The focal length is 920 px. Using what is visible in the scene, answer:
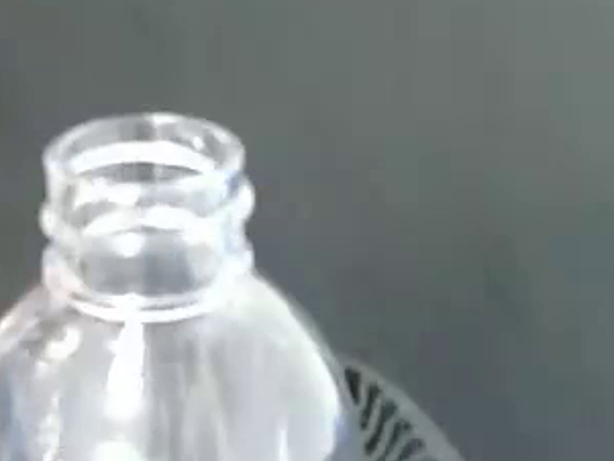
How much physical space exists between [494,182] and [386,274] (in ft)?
0.190

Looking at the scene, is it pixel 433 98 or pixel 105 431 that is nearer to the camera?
pixel 105 431

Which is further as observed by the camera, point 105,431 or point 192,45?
point 192,45

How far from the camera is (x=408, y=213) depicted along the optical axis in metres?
0.324

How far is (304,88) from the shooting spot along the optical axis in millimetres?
321

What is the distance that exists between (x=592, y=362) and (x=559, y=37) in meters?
0.126

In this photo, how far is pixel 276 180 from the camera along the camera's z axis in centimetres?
30.7

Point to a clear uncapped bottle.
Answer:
[151,447]

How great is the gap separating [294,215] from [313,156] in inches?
0.90

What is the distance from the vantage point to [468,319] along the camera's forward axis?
1.056ft

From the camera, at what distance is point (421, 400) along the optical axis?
0.307 meters

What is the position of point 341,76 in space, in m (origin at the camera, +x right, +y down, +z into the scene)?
(0.012, -0.054, 0.328)

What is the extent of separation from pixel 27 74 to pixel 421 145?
0.455ft

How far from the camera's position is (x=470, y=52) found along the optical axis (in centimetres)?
35.3

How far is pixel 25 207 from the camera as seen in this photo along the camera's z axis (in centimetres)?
27.2

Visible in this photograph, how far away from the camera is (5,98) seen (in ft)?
0.913

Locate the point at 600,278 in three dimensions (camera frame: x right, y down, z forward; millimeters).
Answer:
(105, 17, 347)
